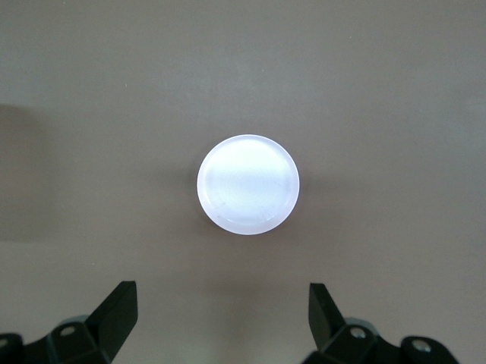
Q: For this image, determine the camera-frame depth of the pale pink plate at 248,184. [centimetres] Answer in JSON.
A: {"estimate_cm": 54.1}
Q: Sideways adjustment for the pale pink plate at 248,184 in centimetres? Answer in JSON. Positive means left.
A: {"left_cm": -2.1}
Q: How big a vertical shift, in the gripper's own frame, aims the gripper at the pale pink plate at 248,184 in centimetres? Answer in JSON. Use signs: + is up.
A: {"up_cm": 1.3}
